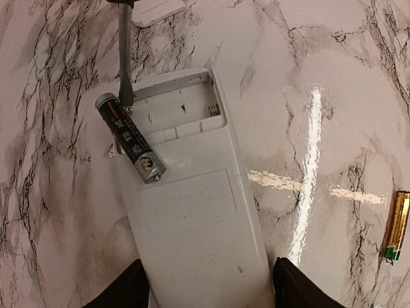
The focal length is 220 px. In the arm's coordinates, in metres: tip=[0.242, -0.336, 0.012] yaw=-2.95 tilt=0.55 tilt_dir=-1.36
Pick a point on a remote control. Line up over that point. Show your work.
Remote control: at (193, 212)
Where the gripper would land: (211, 271)
Gap right in the picture: about -0.006 m
Gap up in the picture: about 0.031 m
Picture right, in the arm's axes = (cos(yaw), sin(yaw)) = (cos(-2.95), sin(-2.95)) = (-0.982, -0.190)
Picture up, in the arm's axes = (-sin(yaw), cos(yaw)) = (0.190, -0.982)
Move = gap right * picture right + gap up * picture up = -0.006 * (-0.982, -0.190) + 0.031 * (0.190, -0.982) = (0.012, -0.029) m
Goal = tip + move = (0.242, -0.336) + (0.012, -0.029) = (0.254, -0.365) m
Distance to move = sqrt(0.012^2 + (-0.029)^2) = 0.031 m
Lined up already (within 0.02 m)? 0.031 >= 0.02, so no
